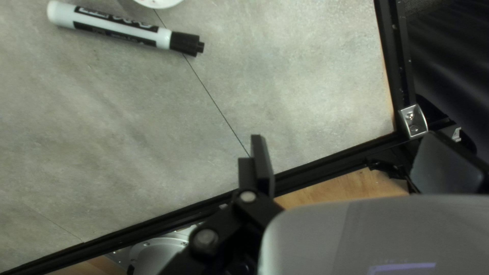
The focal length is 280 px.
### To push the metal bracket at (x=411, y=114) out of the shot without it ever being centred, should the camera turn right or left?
left

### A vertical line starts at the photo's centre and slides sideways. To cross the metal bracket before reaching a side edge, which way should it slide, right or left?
right

